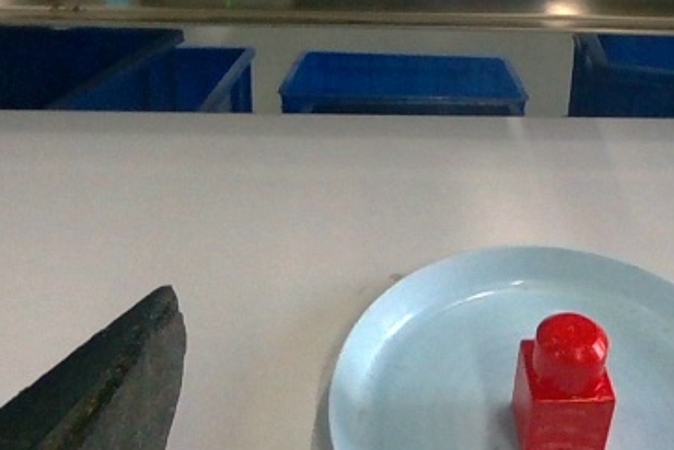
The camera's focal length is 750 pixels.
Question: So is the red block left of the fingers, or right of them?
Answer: right

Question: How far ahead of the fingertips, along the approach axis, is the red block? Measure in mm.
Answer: 116

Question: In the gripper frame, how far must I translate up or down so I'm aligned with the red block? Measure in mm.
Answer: down by 149

